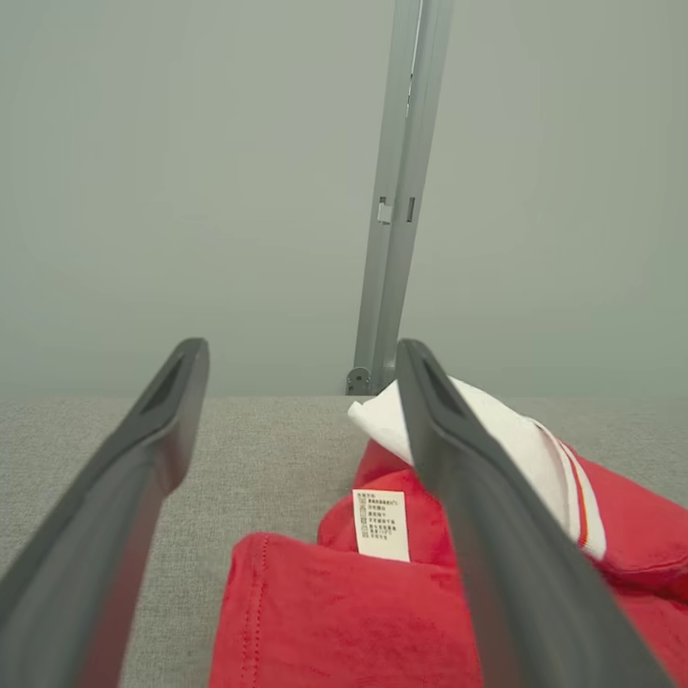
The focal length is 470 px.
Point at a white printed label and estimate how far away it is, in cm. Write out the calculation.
Position in the image: (382, 538)
Edge pixels: (356, 527), (405, 523)
Size in pixels = √((405 − 356)² + (527 − 523)²) = 49 px
Actual size ≈ 2.4 cm
Distance from the camera = focal length × actual size ÷ size in pixels = 470 × 2.4 ÷ 49 = 23.0 cm
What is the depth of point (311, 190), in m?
0.623
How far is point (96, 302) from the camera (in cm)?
65.3
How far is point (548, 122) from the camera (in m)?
0.627
